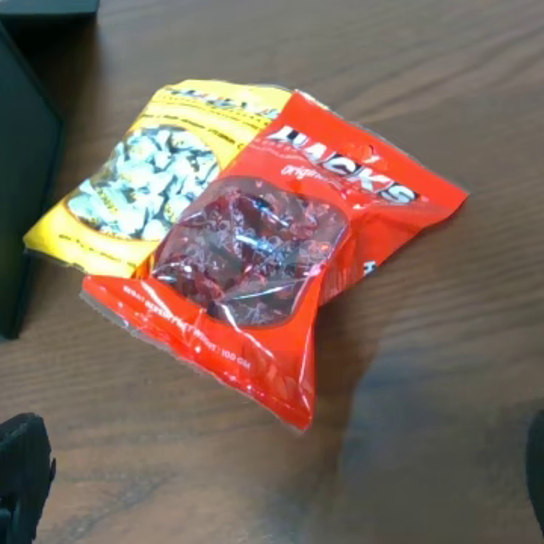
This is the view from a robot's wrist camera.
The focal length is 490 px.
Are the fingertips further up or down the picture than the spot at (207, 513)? up
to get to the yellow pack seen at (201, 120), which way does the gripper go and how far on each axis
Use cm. 4.7 centimetres to the left; 3.2 centimetres up; 22.4 centimetres forward
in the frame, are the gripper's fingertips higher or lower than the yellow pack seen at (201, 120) lower
